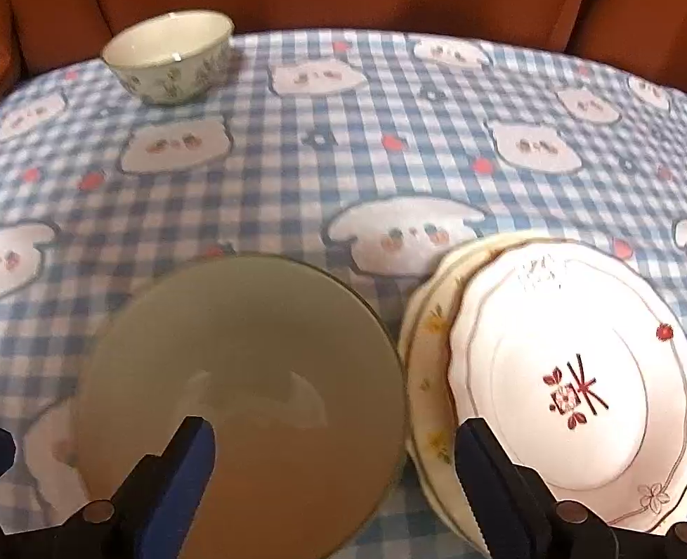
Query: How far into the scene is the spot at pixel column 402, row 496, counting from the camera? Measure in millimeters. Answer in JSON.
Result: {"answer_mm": 209}
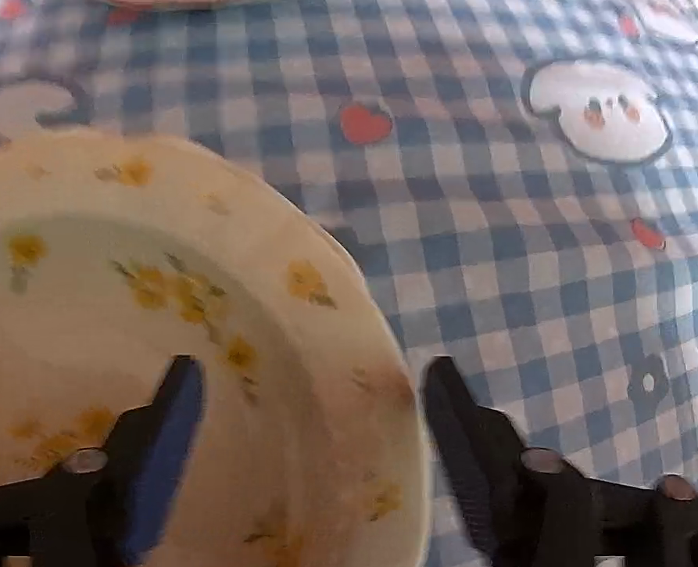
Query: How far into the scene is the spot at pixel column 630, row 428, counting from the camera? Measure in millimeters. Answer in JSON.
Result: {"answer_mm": 185}
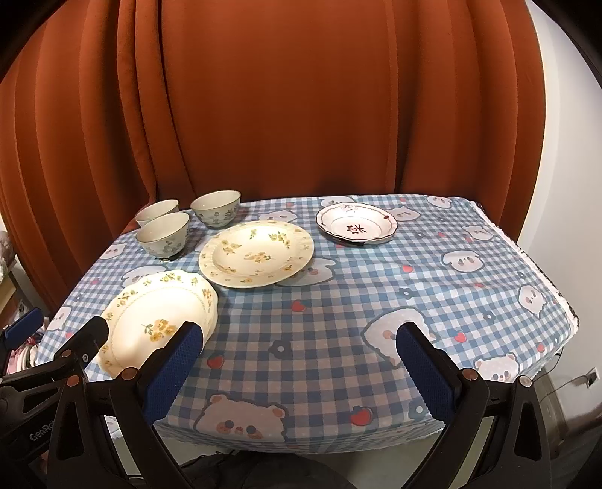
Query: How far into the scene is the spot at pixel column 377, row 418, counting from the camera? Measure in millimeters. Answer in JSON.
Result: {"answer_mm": 194}
